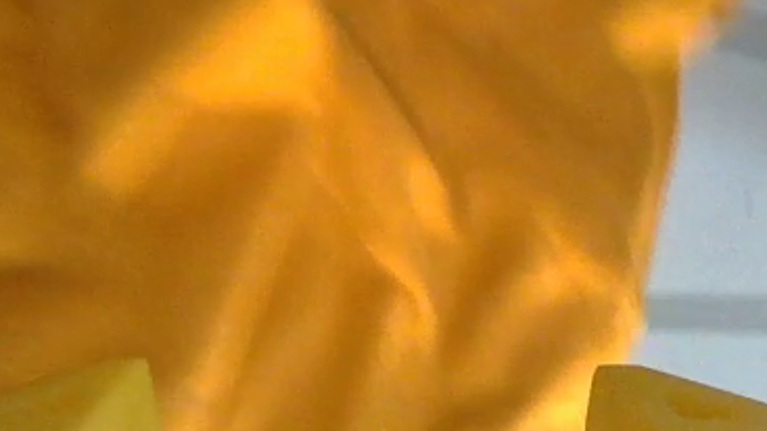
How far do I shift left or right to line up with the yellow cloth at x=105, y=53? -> 0.06 m to the left
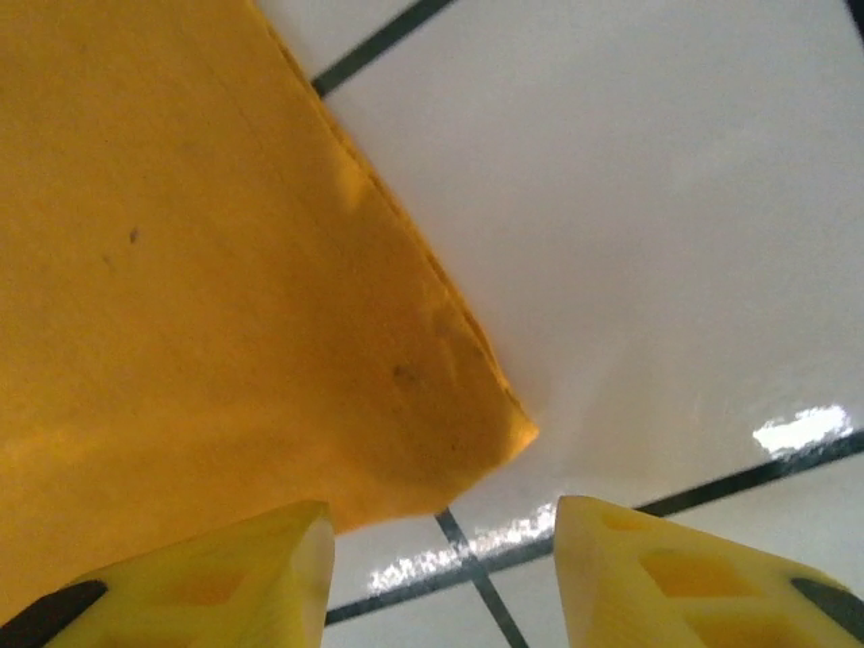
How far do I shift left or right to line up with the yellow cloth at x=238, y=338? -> 0.04 m to the left
